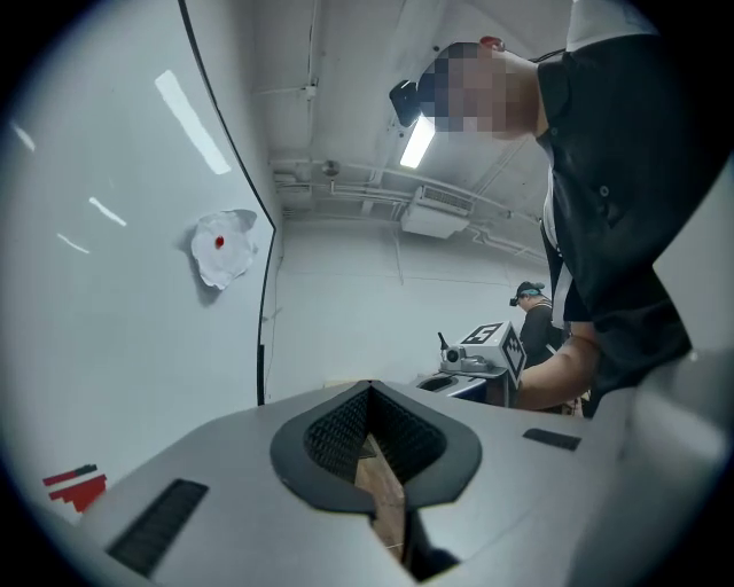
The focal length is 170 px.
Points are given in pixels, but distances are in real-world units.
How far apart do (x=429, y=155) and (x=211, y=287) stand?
2.594m

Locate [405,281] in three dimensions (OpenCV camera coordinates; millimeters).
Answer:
(553, -170, 2536)

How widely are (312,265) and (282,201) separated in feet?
3.396

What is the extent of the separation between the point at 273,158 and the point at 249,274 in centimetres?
175.5

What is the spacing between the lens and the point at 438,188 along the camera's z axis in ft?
6.775

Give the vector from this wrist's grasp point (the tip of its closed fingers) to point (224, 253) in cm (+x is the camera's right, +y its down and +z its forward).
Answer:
(-44.0, -17.0, 31.5)

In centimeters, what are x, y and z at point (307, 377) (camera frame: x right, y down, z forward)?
(-71.9, 101.6, 188.3)

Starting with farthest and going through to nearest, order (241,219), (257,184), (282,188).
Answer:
(282,188), (257,184), (241,219)

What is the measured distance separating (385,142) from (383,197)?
809mm

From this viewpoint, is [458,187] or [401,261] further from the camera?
[401,261]

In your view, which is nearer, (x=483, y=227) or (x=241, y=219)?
(x=241, y=219)

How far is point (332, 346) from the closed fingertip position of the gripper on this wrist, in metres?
2.090

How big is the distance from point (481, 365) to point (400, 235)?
2818 mm

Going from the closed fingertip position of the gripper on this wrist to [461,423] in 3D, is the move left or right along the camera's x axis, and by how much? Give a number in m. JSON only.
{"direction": "right", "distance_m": 0.029}

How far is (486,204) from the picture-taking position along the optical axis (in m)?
2.454

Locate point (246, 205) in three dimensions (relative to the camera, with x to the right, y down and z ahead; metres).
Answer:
(-0.445, -0.318, 0.514)

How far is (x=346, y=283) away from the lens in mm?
2343

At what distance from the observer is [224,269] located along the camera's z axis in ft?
1.407

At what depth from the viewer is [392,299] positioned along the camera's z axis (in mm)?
2410

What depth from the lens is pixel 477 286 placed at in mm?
2815

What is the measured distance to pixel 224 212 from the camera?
39.8cm

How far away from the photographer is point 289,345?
1940mm

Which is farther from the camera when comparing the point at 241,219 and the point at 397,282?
the point at 397,282

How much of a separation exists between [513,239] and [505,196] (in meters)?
0.975

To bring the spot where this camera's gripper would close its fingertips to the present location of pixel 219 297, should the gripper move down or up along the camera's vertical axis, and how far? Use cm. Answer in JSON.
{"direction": "up", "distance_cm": 4.0}

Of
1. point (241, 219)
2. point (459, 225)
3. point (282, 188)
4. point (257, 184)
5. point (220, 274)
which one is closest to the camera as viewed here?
point (220, 274)

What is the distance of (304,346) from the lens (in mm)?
1982
